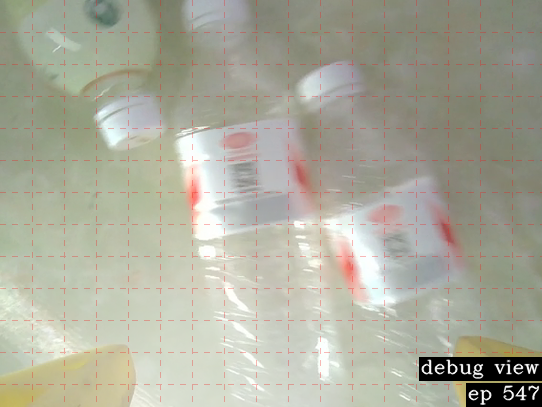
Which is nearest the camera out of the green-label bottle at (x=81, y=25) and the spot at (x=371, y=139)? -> the green-label bottle at (x=81, y=25)
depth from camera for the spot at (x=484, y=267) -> about 0.240 m
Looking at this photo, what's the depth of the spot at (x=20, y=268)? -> about 0.224 m
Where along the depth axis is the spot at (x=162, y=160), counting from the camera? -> about 0.227 m
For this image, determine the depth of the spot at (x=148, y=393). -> about 0.230 m
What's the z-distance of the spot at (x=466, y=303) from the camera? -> about 0.240 m
